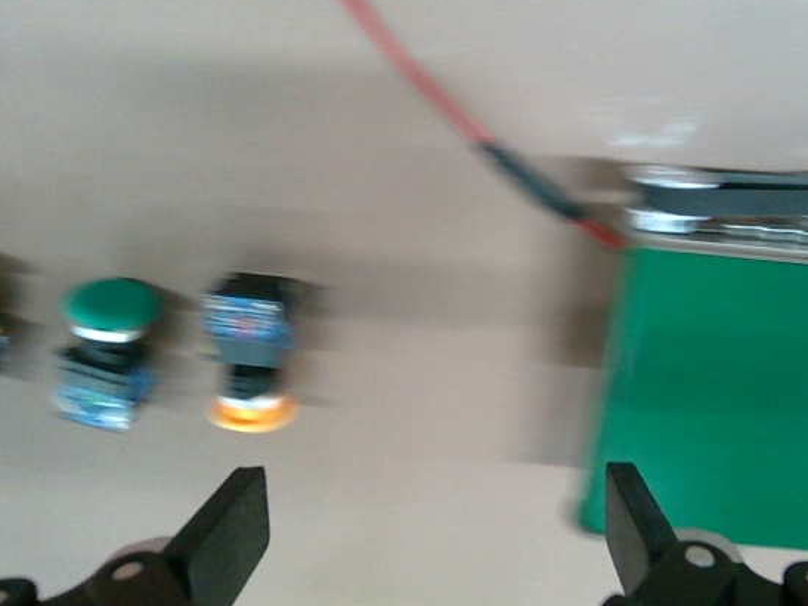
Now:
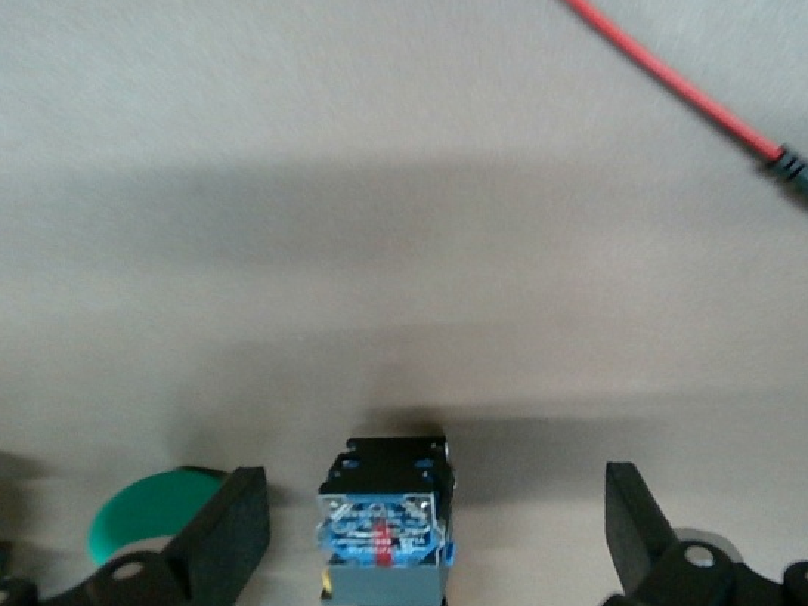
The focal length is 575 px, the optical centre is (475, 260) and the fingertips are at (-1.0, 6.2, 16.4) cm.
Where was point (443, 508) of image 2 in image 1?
[287, 314]
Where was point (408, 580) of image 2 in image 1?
[259, 350]
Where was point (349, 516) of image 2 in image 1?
[225, 309]
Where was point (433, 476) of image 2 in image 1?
[284, 295]
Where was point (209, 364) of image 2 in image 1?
[146, 213]
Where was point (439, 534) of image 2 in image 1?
[284, 327]
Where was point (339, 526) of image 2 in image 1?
[218, 314]
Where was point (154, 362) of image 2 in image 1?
[110, 208]
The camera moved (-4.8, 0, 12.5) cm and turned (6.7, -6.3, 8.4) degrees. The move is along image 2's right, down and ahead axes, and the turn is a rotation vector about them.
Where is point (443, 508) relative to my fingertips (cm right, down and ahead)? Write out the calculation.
Match in image 1: (287, 314)
Lens distortion: small
Corrected for the turn = (287, 314) rotated by (-6.7, 6.3, -8.4) degrees = (366, 403)
Parallax in y = 403 − 508 = -105 px
Pixels from centre = 403 − 260 = 143 px
Depth = (focal length × move down − pixels from centre × move ahead) / parallax = (575 × 0 − 143 × 12.5) / (-105) = (0 − 1787.5) / (-105) = -1787.5 / (-105) = 17.0 cm
Right of the camera = (x − centre x) × depth / focal length = (443 − 475) × 17.0 / 575 = -0.9 cm
Down from the camera = (y − centre y) × depth / focal length = (508 − 260) × 17.0 / 575 = 7.3 cm
From the fingertips = (right, down, depth) − fingertips = (-0.9, 7.3, 17.0) − (-1.0, 6.2, 16.4) = (0.1, 1.1, 0.6) cm
Between the fingers? maybe
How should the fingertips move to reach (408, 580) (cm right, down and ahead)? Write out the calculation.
Match in image 1: (259, 350)
Lens distortion: small
Corrected for the turn = (259, 350) rotated by (-6.7, 6.3, -8.4) degrees = (343, 442)
Parallax in y = 442 − 580 = -138 px
Pixels from centre = 442 − 260 = 182 px
Depth = (focal length × move down − pixels from centre × move ahead) / parallax = (575 × 0 − 182 × 12.5) / (-138) = (0 − 2275) / (-138) = -2275 / (-138) = 16.5 cm
Right of the camera = (x − centre x) × depth / focal length = (408 − 475) × 16.5 / 575 = -1.9 cm
Down from the camera = (y − centre y) × depth / focal length = (580 − 260) × 16.5 / 575 = 9.2 cm
From the fingertips = (right, down, depth) − fingertips = (-1.9, 9.2, 16.5) − (-1.0, 6.2, 16.4) = (-0.9, 3.0, 0.1) cm
Between the fingers? no
